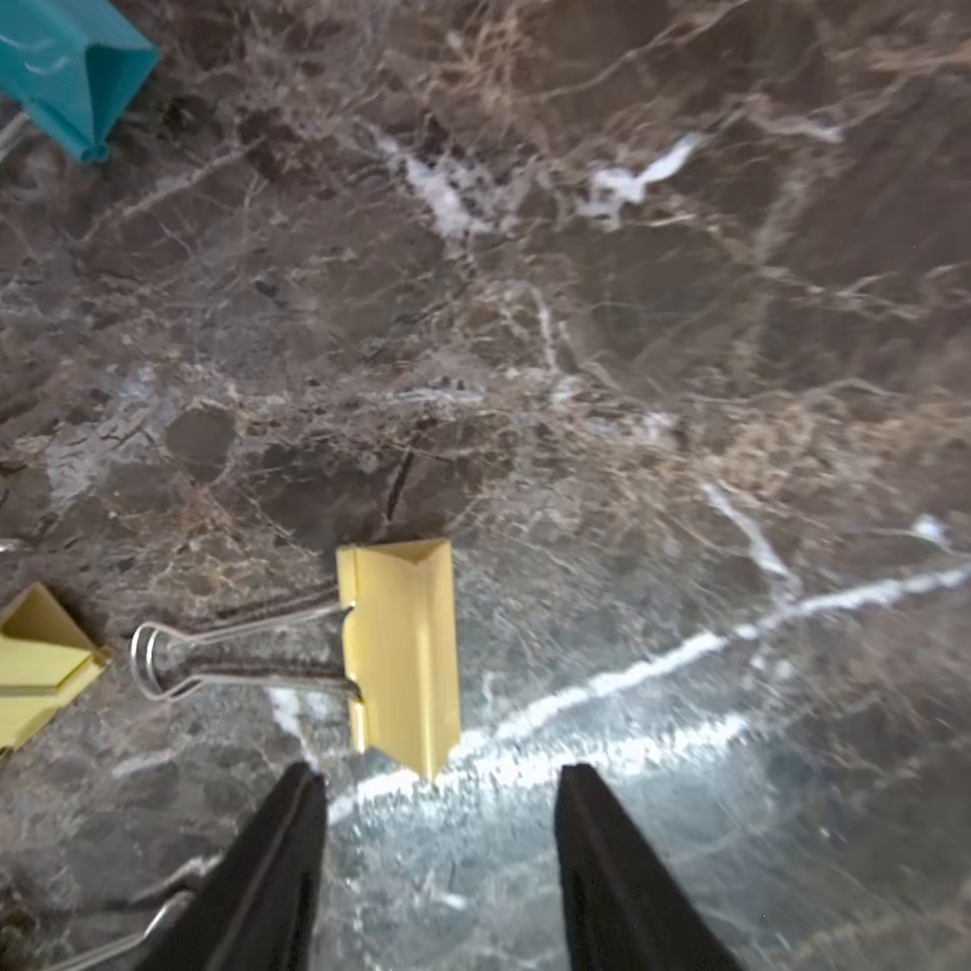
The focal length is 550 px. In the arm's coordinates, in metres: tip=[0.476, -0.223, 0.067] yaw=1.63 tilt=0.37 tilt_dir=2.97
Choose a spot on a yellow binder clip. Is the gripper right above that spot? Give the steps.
Yellow binder clip: pixel (396, 682)
Going straight down, the gripper lands at: (429, 698)
Error right in the image: about -0.007 m
Error up in the image: about 0.001 m
Image right, in the arm's axes = (cos(yaw), sin(yaw)) = (cos(1.63), sin(1.63)) = (-0.059, 0.998)
Image up, in the arm's axes = (-sin(yaw), cos(yaw)) = (-0.998, -0.059)
Move = error right * image right + error up * image up = -0.007 * (-0.059, 0.998) + 0.001 * (-0.998, -0.059) = (-0.001, -0.007) m
Goal = tip + move = (0.476, -0.223) + (-0.001, -0.007) = (0.475, -0.230) m
Distance to move = sqrt((-0.001)^2 + (-0.007)^2) = 0.007 m
Lined up (within 0.02 m)? 0.007 < 0.02, so yes
